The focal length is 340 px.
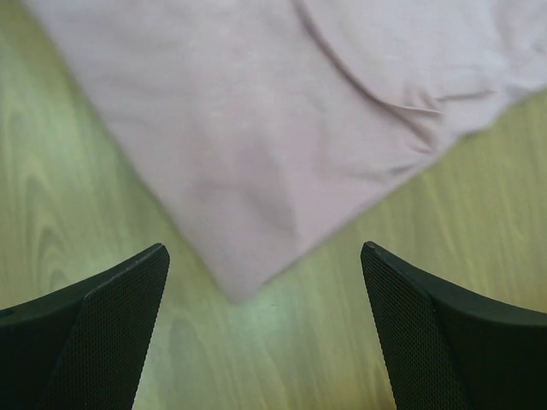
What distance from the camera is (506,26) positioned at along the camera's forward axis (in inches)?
11.53

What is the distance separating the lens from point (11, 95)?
22.1cm

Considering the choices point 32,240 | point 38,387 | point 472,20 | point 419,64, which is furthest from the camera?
point 472,20

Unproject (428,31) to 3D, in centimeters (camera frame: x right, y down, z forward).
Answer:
(12.4, -14.2, 26.9)

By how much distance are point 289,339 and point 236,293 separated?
56 mm

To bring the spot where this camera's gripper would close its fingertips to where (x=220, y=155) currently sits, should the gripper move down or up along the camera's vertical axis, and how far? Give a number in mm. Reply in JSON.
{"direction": "up", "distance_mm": 58}

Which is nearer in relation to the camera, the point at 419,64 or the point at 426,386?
the point at 426,386

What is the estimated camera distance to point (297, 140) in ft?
0.818

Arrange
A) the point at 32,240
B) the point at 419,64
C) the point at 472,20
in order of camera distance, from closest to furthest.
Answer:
1. the point at 32,240
2. the point at 419,64
3. the point at 472,20

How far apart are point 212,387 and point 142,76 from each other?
0.232 metres

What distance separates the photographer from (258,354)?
255mm

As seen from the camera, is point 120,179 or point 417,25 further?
point 417,25

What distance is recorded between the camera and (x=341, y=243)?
0.266 meters

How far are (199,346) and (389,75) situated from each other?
250 mm

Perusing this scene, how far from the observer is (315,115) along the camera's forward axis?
0.251 meters

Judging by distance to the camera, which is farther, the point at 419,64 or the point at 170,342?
the point at 419,64

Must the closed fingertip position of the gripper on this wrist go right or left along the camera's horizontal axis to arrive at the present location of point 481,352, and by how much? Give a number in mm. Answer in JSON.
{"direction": "right", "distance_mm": 45}

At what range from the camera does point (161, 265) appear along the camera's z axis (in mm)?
145

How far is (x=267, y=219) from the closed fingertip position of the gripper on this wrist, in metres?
0.105

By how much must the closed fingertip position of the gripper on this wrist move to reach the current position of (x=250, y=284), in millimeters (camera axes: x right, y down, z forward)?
(-13, 39, 103)

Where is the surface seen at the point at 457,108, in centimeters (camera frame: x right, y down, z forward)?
(14.9, -8.0, 27.2)

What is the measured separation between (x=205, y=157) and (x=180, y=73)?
6.3 centimetres

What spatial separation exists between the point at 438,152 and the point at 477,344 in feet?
0.769

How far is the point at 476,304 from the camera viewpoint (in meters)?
0.079

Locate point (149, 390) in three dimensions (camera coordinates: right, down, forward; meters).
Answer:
(-0.091, 0.133, 0.240)

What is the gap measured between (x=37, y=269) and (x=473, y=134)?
1.168 feet

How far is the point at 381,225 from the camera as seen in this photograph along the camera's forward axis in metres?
0.273
